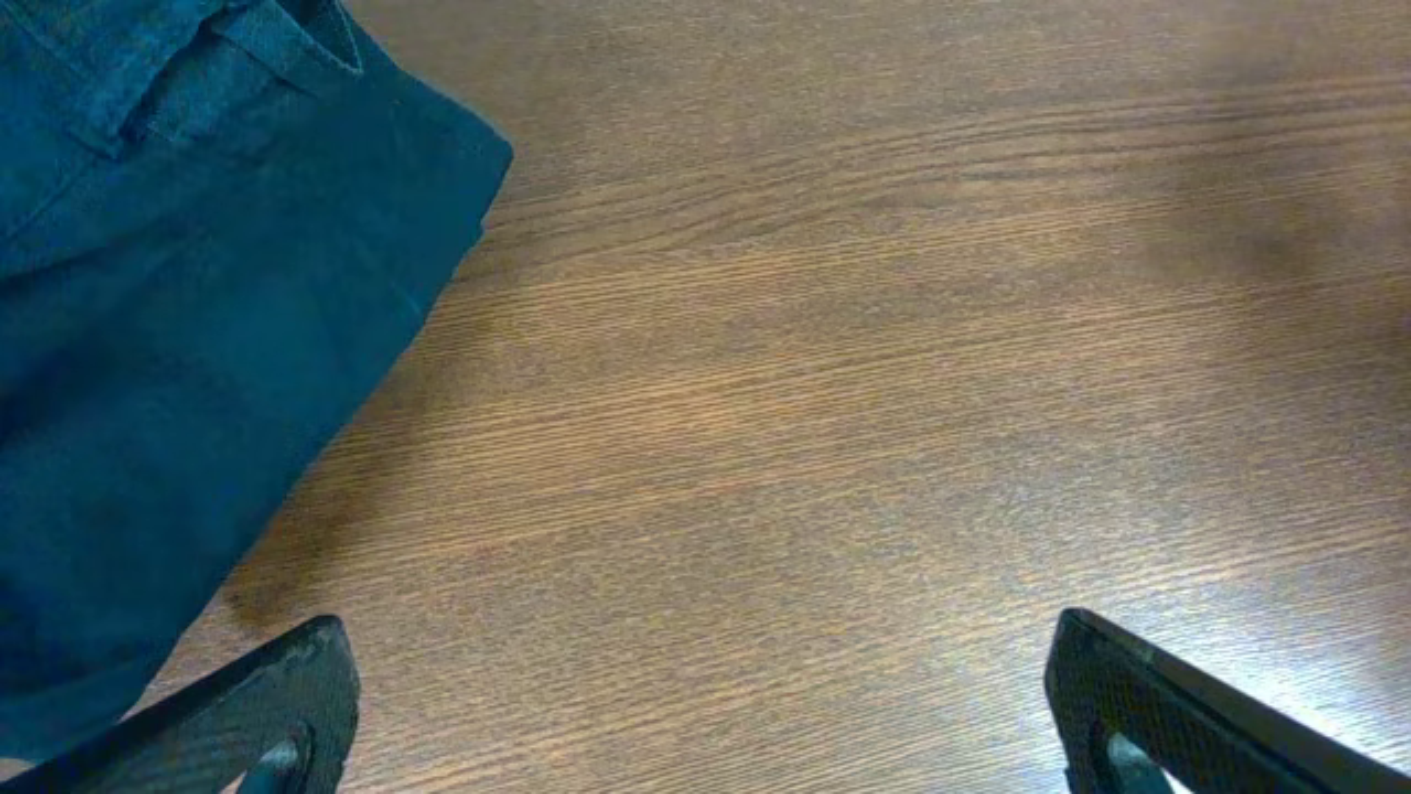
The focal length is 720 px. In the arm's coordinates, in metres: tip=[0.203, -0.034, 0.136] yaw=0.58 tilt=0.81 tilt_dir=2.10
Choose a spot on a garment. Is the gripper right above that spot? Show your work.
Garment: at (252, 184)
Where the gripper would land: (679, 658)
Offset right in the picture ≈ -0.116 m
Offset up in the picture ≈ 0.115 m
Picture right, in the arm's axes = (cos(yaw), sin(yaw)) = (cos(0.58), sin(0.58)) = (0.836, 0.548)
Picture up, in the arm's axes = (-sin(yaw), cos(yaw)) = (-0.548, 0.836)
Move = offset right * picture right + offset up * picture up = -0.116 * (0.836, 0.548) + 0.115 * (-0.548, 0.836) = (-0.160, 0.033) m
New position = tip + move = (0.203, -0.034) + (-0.160, 0.033) = (0.043, -0.001) m
Length of the move = sqrt((-0.160)^2 + 0.033^2) = 0.163 m
Lined up (within 0.02 m)? 0.163 >= 0.02, so no
